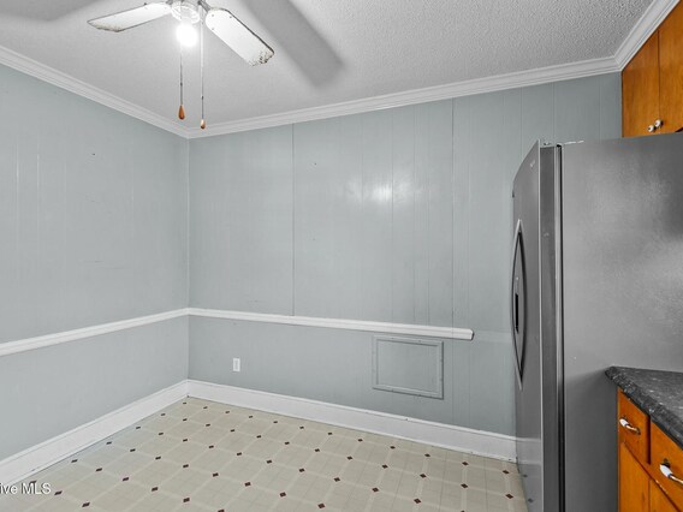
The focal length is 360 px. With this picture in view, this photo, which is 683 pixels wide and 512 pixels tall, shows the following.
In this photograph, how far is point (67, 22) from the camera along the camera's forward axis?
1793 mm

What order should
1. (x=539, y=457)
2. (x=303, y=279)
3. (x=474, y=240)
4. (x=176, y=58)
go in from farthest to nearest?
(x=303, y=279) > (x=474, y=240) > (x=176, y=58) > (x=539, y=457)

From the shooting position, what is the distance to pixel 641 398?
122cm

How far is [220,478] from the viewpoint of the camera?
2219 mm

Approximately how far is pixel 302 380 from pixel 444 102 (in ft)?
8.03

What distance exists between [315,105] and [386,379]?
2222 millimetres

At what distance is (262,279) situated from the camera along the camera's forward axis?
3202 millimetres

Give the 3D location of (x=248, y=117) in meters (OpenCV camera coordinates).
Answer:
(-0.82, -1.21, 3.13)

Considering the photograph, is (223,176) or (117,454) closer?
(117,454)

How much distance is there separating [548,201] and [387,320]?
1568 millimetres

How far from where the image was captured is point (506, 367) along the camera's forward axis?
8.30 ft

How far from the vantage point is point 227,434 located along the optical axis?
2741 mm

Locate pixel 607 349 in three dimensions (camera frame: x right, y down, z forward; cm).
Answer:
(102, 36, 144)

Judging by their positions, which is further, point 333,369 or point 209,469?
point 333,369

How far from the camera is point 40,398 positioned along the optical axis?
226cm

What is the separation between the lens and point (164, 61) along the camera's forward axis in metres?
2.20

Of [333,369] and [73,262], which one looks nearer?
[73,262]

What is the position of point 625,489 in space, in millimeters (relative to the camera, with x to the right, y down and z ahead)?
(1029, 849, 1364)

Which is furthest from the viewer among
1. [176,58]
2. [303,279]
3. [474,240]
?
[303,279]

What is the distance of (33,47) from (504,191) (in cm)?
303

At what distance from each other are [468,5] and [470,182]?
3.67 ft

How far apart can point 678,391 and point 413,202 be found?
180 centimetres

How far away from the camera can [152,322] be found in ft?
10.1
